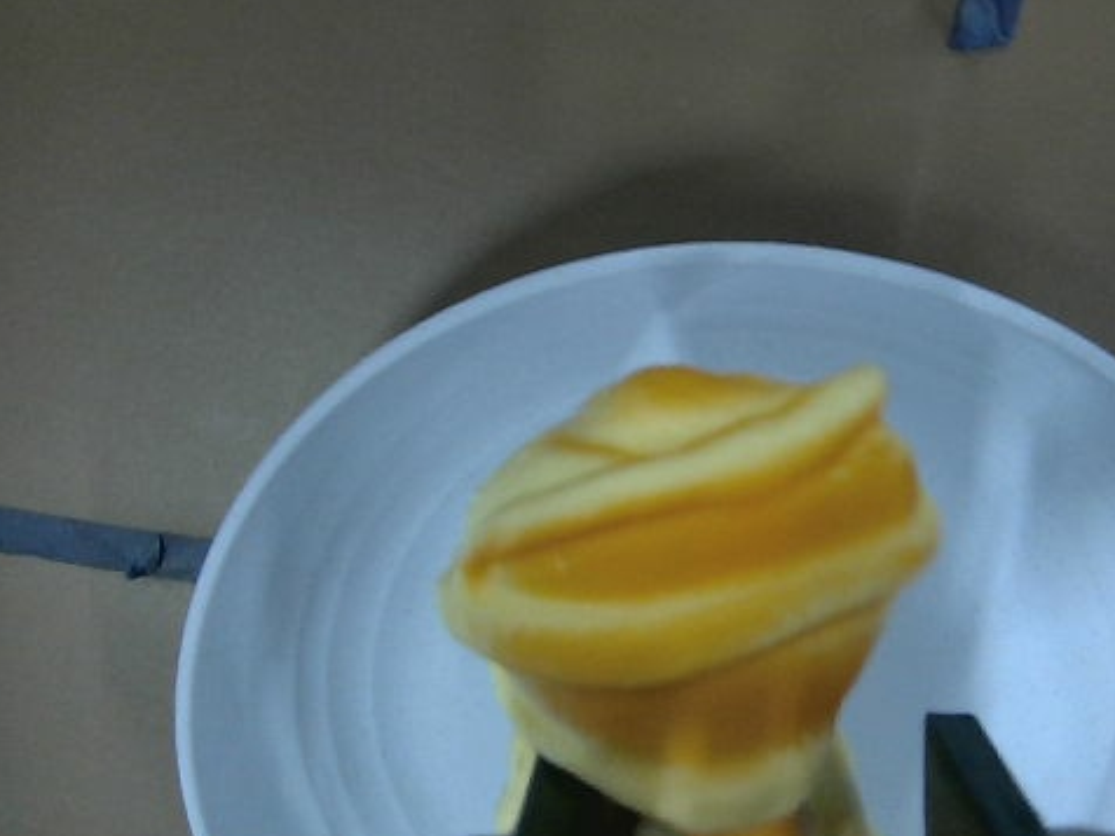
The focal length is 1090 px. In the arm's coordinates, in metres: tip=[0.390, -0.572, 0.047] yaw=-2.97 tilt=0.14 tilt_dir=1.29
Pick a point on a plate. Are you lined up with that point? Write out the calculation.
Plate: pixel (1109, 607)
Spot straight below the gripper: (759, 776)
Offset right in the picture ≈ 0.064 m
Offset up in the picture ≈ 0.005 m
Picture right, in the arm's axes = (cos(yaw), sin(yaw)) = (cos(-2.97), sin(-2.97)) = (-0.985, -0.171)
Picture up, in the arm's axes = (-sin(yaw), cos(yaw)) = (0.171, -0.985)
Move = offset right * picture right + offset up * picture up = 0.064 * (-0.985, -0.171) + 0.005 * (0.171, -0.985) = (-0.062, -0.016) m
New position = tip + move = (0.390, -0.572) + (-0.062, -0.016) = (0.328, -0.588) m
Distance to move = sqrt((-0.062)^2 + (-0.016)^2) = 0.064 m
Lined up (within 0.02 m)? 0.064 >= 0.02, so no
